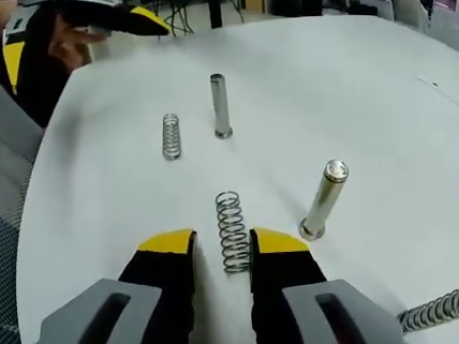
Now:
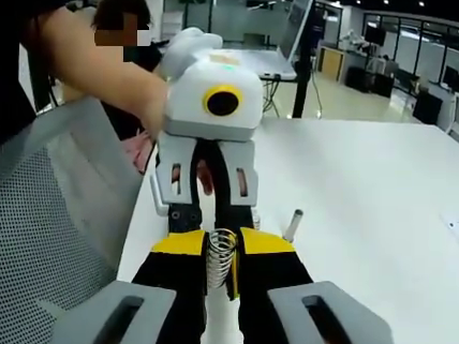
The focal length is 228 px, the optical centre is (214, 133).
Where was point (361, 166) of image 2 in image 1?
[300, 49]
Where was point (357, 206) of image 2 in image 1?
[308, 80]
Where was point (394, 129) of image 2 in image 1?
[328, 20]
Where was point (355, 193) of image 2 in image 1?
[300, 70]
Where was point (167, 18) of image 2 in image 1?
hidden
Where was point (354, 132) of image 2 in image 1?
[283, 28]
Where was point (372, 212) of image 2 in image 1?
[330, 83]
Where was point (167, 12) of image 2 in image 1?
out of view
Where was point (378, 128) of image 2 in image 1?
[310, 22]
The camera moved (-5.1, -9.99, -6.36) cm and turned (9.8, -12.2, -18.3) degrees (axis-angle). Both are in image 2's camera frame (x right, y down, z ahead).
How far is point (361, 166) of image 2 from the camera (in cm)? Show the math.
Match in image 1: (300, 49)
Lens distortion: too large to triangulate
Estimated depth: about 43.4 cm
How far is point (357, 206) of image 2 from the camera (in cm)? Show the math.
Match in image 1: (308, 80)
Lens distortion: too large to triangulate
Estimated depth: about 32.6 cm
